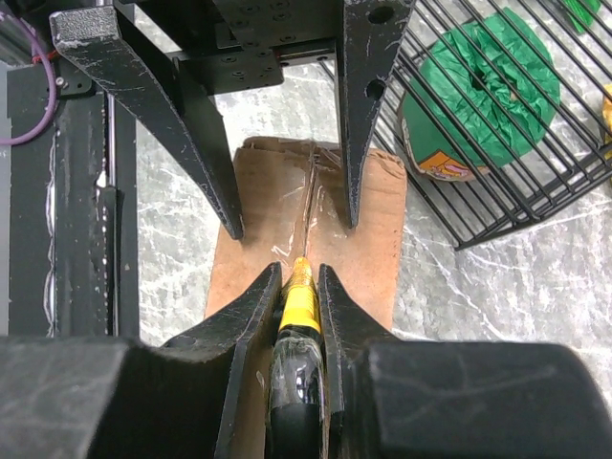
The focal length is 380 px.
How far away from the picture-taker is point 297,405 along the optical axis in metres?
0.076

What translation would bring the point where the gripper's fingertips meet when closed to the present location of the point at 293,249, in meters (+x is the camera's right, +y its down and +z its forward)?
(-0.005, -0.007, 0.054)

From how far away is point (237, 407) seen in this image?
65mm

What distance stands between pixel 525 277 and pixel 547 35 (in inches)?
11.57

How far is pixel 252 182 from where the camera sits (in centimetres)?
21.1

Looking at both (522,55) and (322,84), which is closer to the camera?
(522,55)

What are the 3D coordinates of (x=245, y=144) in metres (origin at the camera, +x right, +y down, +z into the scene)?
(-0.039, -0.047, 0.214)

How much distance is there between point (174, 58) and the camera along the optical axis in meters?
0.152

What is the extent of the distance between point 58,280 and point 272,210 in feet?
1.190

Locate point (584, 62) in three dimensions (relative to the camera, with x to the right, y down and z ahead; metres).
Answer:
(0.322, -0.195, 0.441)

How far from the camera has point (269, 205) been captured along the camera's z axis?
0.208 m

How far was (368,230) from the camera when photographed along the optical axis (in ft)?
0.671

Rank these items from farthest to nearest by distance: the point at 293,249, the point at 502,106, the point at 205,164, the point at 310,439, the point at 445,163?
1. the point at 445,163
2. the point at 502,106
3. the point at 293,249
4. the point at 205,164
5. the point at 310,439

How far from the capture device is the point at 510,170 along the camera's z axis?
1.378ft

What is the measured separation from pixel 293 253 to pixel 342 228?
1.19 inches

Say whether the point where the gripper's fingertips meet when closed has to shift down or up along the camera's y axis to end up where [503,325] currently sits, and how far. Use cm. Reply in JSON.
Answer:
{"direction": "down", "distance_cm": 8.7}

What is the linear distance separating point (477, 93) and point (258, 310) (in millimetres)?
296

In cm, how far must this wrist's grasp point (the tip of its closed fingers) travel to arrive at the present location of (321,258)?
5.3

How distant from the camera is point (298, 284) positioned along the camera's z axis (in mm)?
127

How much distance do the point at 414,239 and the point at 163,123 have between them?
0.330 metres

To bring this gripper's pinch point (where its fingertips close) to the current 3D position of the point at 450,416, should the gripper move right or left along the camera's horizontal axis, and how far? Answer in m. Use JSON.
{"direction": "right", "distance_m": 0.016}

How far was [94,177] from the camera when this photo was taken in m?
0.455

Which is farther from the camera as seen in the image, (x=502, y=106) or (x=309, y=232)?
(x=502, y=106)

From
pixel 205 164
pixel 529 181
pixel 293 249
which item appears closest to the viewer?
pixel 205 164

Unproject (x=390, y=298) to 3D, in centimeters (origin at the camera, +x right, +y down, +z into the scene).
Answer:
(4.1, 3.8, 20.0)

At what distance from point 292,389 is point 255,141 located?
0.531 feet
